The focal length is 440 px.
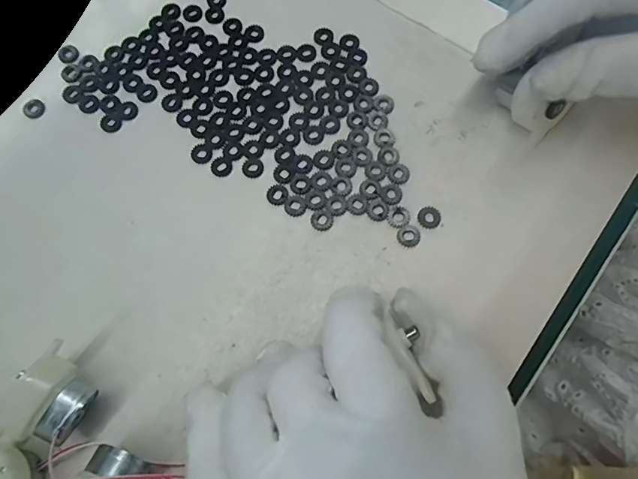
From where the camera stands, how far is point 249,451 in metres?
0.151

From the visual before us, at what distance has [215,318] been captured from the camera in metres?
0.201

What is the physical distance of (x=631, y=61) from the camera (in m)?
0.173

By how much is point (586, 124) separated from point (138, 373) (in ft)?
0.803

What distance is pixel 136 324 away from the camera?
203mm

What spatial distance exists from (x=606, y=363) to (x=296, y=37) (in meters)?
0.258

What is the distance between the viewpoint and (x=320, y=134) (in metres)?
0.224

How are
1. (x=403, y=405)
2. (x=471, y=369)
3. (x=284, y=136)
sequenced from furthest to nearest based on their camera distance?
1. (x=284, y=136)
2. (x=471, y=369)
3. (x=403, y=405)

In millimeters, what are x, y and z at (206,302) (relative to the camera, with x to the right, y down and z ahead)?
(-52, 29, 203)

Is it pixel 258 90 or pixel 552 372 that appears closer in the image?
pixel 258 90

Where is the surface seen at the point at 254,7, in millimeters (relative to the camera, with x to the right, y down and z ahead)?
(-36, -130, 247)

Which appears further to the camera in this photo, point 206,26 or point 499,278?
point 206,26

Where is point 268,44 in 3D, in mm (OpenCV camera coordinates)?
(-28, -106, 240)

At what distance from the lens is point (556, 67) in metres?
0.177

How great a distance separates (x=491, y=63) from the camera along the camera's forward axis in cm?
19.8

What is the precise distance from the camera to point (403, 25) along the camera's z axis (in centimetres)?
24.1

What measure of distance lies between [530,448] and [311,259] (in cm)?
21.4

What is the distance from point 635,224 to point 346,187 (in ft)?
0.830

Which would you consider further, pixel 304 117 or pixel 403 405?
pixel 304 117

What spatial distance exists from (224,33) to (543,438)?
32.3 centimetres

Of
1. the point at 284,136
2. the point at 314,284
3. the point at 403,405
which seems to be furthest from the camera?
the point at 284,136

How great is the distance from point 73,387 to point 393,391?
0.130m

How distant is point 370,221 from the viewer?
0.690 ft
